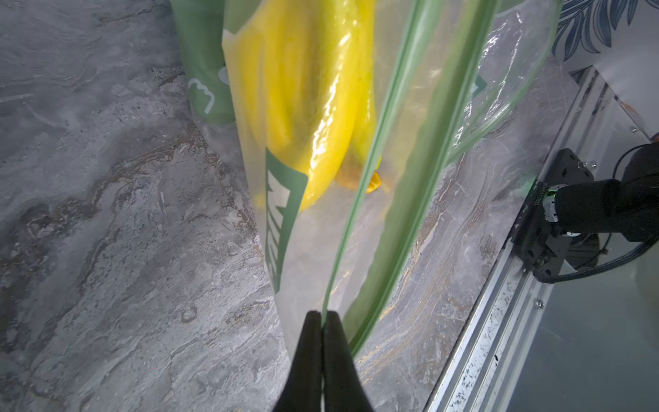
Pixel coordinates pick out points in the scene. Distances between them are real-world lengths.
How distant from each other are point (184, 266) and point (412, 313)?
0.242 metres

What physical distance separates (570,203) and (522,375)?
0.707 feet

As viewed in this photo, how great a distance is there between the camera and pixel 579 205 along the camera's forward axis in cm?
29.8

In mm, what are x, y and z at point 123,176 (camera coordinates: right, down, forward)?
(-182, -15, 208)

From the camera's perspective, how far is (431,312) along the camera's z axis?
0.269 metres

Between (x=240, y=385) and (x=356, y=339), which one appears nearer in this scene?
(x=356, y=339)

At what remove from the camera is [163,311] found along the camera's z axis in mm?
200

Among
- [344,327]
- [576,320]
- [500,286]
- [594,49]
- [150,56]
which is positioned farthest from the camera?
[594,49]

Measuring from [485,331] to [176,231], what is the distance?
0.365 metres

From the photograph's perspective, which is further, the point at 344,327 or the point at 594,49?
the point at 594,49

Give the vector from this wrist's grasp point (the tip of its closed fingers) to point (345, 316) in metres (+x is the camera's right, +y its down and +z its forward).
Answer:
(0.009, -0.002, 0.004)

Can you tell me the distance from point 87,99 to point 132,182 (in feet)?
0.271

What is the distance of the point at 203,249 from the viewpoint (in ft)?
0.708

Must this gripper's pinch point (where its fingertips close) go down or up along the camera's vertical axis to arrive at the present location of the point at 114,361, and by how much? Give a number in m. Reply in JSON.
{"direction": "down", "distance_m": 0.076}

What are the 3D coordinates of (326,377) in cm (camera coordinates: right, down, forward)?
(0.1, 4.7, 6.4)

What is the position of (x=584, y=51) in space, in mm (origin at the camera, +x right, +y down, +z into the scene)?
(490, -252, 432)

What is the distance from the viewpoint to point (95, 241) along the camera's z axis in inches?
7.68

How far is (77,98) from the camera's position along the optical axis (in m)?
0.207

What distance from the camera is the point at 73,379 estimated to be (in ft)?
0.585

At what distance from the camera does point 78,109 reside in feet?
0.678

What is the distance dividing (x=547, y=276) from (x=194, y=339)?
1.406ft

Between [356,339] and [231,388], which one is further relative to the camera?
[231,388]

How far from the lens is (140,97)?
0.221m

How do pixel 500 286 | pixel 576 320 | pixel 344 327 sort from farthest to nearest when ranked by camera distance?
pixel 576 320 > pixel 500 286 > pixel 344 327

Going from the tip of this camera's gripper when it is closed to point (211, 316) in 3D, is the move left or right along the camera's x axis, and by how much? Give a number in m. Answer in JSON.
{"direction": "left", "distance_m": 0.103}

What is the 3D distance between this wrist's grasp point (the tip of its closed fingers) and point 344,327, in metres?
0.009

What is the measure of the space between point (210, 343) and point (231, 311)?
0.028 metres
